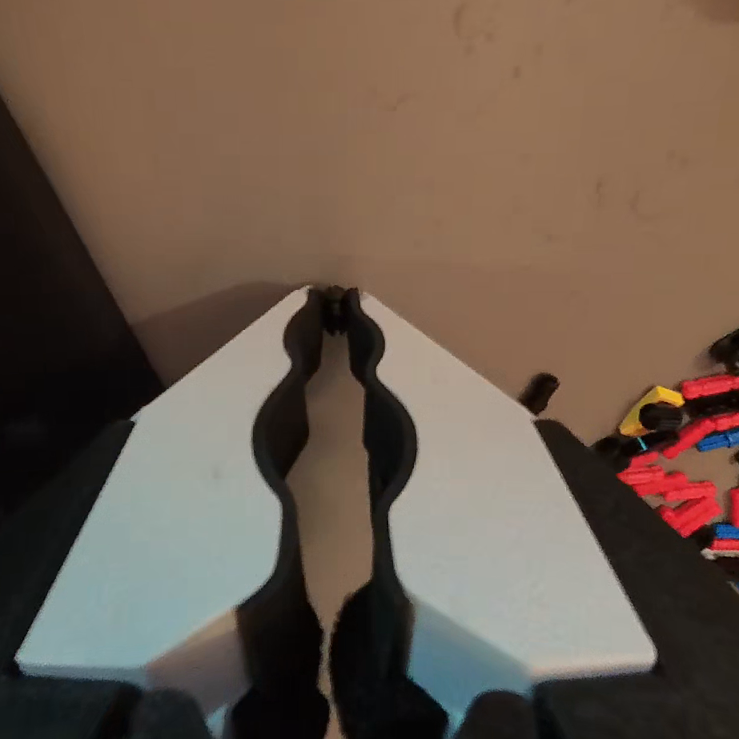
Seen from the camera, the point at (612, 418) lies at a depth of 18.4 cm.
In terms of distance to the camera, between the point at (242, 122) and the point at (178, 363) the larger belongs to the point at (178, 363).
The real-world distance between the point at (242, 122) and the point at (87, 331) is approximately 5.7 cm.
From the viewpoint of this photo, the point at (459, 255) is 15.2 cm away.
Seen from the camera, the point at (682, 640) lies at a depth of 6.7 cm.
In this photo, of the point at (87, 331) and the point at (209, 463), the more distant one is the point at (87, 331).
The distance of the point at (459, 255) from the point at (612, 418) is about 7.0 cm.
